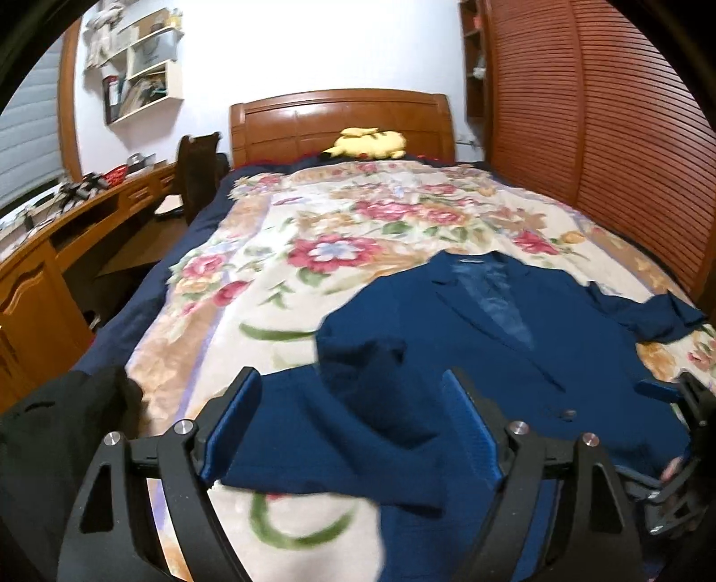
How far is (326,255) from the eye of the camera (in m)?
0.529

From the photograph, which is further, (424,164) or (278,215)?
(424,164)

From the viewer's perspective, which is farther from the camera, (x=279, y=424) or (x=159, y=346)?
(x=159, y=346)

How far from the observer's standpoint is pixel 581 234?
0.530m

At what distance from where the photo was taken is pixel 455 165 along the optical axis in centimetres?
131.7

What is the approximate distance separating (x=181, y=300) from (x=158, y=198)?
117.5cm

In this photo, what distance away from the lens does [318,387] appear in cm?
26.5

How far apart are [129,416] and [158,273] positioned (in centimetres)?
42.9

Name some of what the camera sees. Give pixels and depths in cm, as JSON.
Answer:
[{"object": "jacket", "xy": [469, 340], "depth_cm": 29.9}, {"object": "folded sleeve", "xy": [358, 404], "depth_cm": 24.1}]

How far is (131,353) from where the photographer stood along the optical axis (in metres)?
0.322

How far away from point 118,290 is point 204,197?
0.534 metres

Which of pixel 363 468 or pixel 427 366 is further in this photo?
pixel 427 366

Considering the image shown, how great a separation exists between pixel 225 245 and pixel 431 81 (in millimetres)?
1630

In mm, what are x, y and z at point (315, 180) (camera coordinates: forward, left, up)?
(1125, 148, 530)

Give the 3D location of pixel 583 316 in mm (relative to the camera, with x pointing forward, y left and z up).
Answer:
(303, -352, -23)

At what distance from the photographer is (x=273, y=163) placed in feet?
4.134

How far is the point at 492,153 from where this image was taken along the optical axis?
1.233 metres

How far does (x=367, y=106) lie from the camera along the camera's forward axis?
1.314 m
